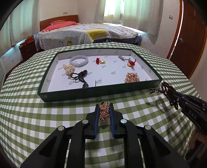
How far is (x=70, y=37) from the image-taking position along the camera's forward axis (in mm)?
561

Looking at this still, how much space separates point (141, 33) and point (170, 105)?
1.77 metres

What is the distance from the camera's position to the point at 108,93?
0.584 ft

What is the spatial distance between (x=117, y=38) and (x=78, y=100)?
85.7 centimetres

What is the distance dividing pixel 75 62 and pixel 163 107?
31.9cm

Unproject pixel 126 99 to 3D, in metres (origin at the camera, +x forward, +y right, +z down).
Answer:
(0.180, 0.050, 0.031)

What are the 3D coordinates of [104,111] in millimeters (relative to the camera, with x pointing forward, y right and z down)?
(122, -1, 40)

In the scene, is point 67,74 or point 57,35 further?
point 57,35

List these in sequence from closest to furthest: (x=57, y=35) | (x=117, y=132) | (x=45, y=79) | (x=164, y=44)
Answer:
(x=117, y=132) → (x=45, y=79) → (x=57, y=35) → (x=164, y=44)

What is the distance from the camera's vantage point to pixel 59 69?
9.34 inches

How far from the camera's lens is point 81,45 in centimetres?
42.8

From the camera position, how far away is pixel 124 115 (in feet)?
0.50

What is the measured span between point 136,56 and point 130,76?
142 mm

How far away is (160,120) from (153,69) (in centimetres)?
17.1

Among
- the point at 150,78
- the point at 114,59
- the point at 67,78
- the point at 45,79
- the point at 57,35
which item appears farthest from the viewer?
the point at 57,35

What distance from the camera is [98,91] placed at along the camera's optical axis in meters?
0.16

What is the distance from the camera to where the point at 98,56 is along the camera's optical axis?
0.31 m

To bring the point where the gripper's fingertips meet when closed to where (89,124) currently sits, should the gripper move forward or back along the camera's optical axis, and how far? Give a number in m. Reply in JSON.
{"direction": "back", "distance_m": 0.057}

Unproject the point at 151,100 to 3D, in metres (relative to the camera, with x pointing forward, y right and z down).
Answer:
(0.183, 0.124, 0.037)

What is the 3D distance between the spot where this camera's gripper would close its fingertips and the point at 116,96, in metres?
0.06

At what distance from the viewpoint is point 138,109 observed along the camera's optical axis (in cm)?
16.4

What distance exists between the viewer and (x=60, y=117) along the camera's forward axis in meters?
0.13

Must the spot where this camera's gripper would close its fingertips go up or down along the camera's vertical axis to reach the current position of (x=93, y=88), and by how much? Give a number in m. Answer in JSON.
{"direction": "up", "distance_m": 0.032}

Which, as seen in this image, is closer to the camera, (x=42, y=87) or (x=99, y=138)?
(x=99, y=138)

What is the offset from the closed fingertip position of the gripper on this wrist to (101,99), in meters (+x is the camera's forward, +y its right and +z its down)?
(0.044, -0.007, -0.005)

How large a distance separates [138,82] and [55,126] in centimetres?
20.3

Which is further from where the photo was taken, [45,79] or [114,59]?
[114,59]
